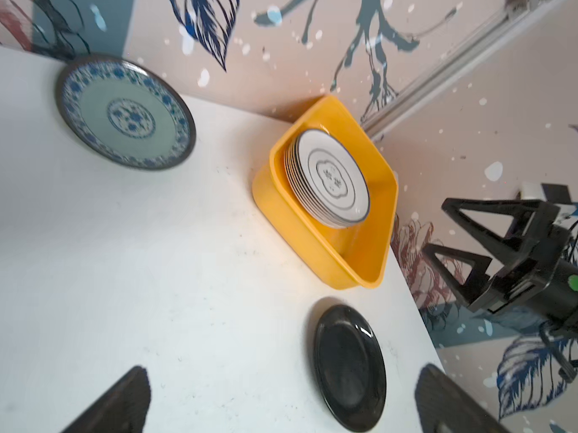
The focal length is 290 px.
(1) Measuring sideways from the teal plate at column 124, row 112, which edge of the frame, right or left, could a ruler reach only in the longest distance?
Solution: right
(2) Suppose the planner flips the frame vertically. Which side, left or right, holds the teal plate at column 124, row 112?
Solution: left
